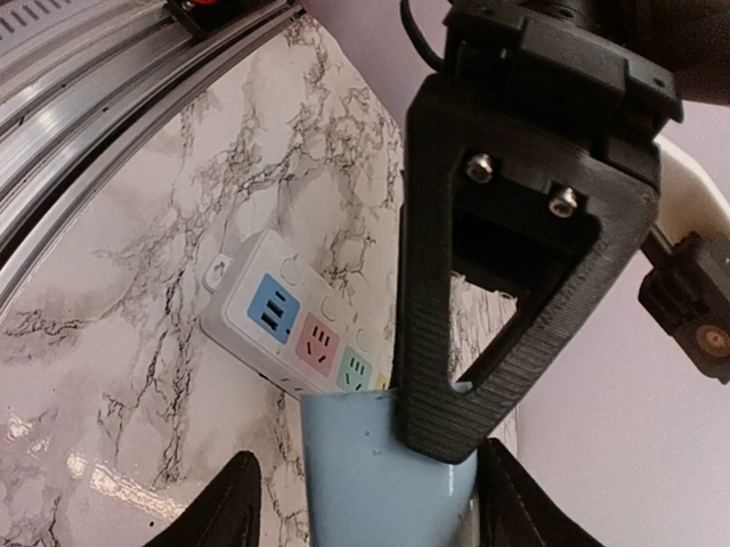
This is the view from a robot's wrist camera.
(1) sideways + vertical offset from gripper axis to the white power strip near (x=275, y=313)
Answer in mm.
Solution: left 50 millimetres / down 41 millimetres
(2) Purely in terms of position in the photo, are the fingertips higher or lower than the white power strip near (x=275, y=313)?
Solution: lower
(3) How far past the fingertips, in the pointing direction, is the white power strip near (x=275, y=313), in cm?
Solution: 14.1 centimetres
